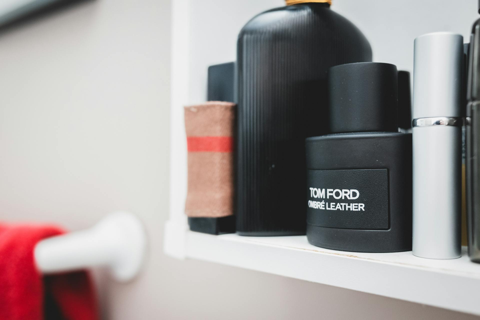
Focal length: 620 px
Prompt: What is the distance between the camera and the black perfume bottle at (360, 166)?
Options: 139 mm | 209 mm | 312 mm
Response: 312 mm

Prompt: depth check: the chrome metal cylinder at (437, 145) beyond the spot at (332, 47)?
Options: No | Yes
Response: No

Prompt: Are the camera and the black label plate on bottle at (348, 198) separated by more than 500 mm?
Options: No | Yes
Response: No

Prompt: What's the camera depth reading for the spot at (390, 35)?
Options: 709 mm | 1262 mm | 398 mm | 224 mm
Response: 398 mm

